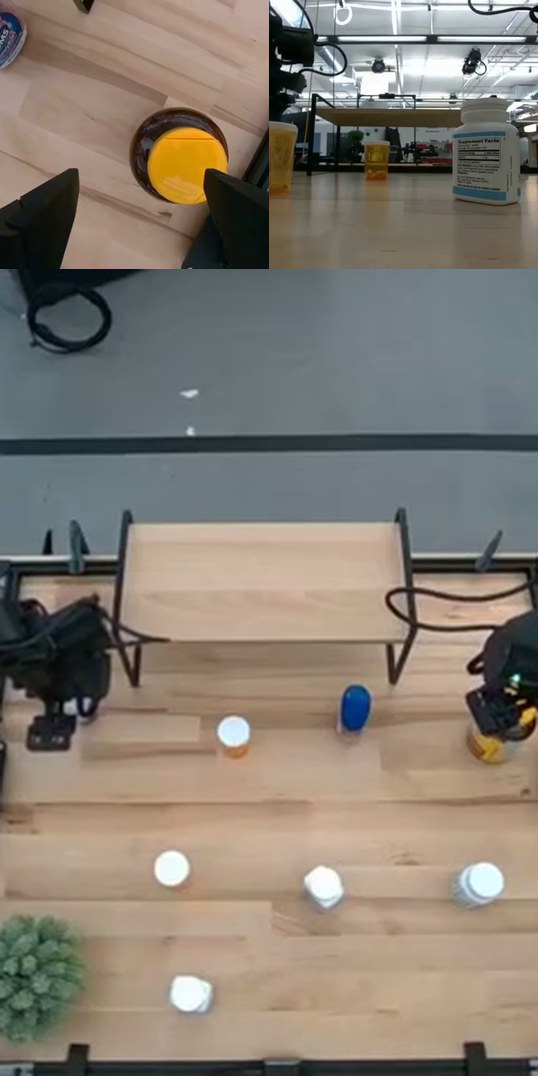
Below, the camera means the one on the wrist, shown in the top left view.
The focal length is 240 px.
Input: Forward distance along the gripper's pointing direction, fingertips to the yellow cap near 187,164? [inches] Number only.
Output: 1.3
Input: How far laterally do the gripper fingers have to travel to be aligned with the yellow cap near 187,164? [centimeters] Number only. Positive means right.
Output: +2.9
